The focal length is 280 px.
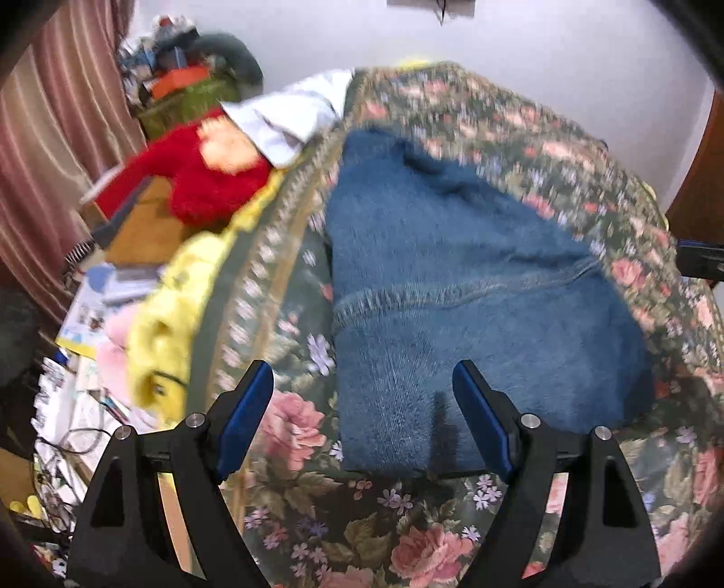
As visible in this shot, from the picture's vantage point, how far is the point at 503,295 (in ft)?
0.557

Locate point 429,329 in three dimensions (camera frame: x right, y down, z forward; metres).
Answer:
(0.039, 0.022, 0.159)

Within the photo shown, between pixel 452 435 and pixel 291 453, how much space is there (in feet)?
0.378

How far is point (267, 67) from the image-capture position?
3.598 feet

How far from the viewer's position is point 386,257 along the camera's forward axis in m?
0.179

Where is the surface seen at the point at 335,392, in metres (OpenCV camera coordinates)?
(-0.021, 0.074, 0.193)

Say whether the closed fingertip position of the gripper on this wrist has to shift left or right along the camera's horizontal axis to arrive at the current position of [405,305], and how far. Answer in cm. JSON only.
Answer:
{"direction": "right", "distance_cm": 2.6}

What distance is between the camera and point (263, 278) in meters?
0.215

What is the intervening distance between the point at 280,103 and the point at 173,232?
1.114 feet

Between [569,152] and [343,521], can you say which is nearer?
[343,521]

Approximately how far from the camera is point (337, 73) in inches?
23.05

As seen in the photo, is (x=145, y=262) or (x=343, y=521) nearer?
(x=343, y=521)

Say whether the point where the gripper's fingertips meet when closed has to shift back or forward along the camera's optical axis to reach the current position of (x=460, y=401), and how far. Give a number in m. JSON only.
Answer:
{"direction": "back", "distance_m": 0.031}

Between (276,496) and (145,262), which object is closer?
(276,496)

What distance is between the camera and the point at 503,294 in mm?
171

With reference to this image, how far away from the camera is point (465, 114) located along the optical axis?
0.487 meters

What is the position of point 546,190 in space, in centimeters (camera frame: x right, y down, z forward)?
(25.6, -14.0, 30.8)

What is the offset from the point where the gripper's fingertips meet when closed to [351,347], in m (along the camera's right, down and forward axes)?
(-0.007, -0.001, 0.033)

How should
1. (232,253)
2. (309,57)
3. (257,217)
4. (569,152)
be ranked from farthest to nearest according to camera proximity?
(309,57), (569,152), (257,217), (232,253)

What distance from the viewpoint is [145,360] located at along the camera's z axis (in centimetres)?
16.2

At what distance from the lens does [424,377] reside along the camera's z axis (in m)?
0.146

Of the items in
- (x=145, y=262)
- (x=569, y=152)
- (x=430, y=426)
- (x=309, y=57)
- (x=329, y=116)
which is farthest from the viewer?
(x=309, y=57)

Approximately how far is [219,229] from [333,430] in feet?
1.150

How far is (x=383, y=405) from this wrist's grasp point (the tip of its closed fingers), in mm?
34

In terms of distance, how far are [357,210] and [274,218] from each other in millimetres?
99

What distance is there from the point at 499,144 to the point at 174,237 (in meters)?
0.556

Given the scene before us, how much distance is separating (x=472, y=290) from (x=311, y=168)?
10.75 inches
